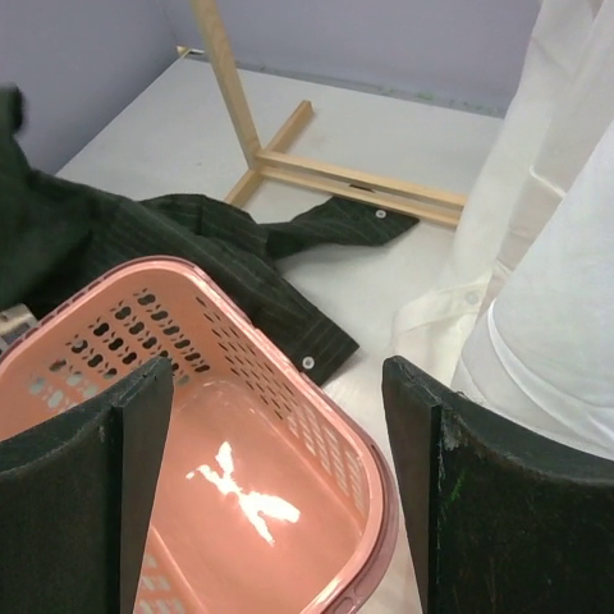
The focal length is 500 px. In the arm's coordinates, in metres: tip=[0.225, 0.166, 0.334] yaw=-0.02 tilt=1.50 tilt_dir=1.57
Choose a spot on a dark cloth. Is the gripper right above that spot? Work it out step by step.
Dark cloth: at (9, 236)
Where the gripper would land: (378, 550)
Error right in the picture: about -0.292 m
Error up in the picture: about 0.246 m
Picture right, in the arm's axes = (cos(yaw), sin(yaw)) = (cos(-0.02), sin(-0.02)) = (1.000, -0.020)
Picture up, in the arm's axes = (-sin(yaw), cos(yaw)) = (0.020, 1.000)
Move = error right * picture right + error up * picture up = -0.292 * (1.000, -0.020) + 0.246 * (0.020, 1.000) = (-0.287, 0.252) m
Target = tip + move = (0.225, 0.166) + (-0.287, 0.252) = (-0.062, 0.418) m
Distance to move = sqrt((-0.287)^2 + 0.252^2) = 0.382 m
Lined up (within 0.02 m)? 0.382 >= 0.02, so no
